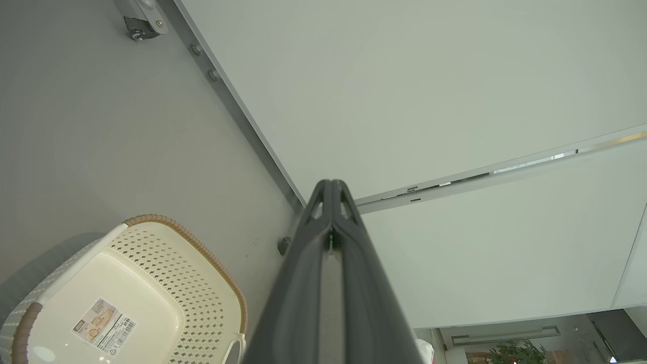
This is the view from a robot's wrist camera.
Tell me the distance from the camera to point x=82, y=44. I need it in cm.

45.8 cm

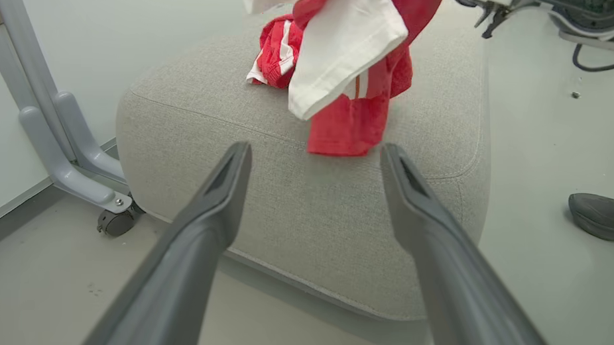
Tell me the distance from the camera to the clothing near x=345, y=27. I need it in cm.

23.7 cm

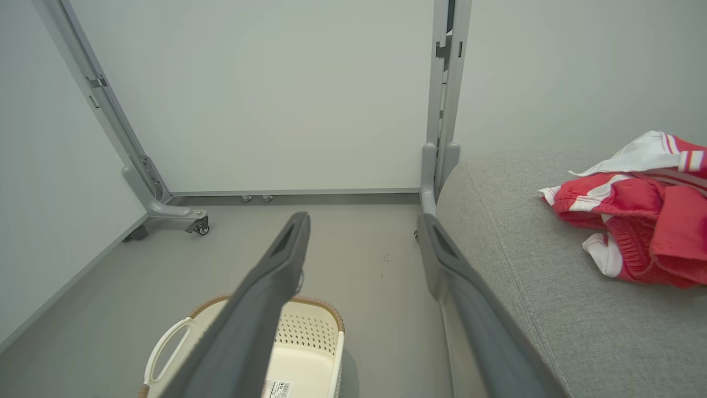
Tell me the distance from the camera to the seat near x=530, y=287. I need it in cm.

27.6 cm

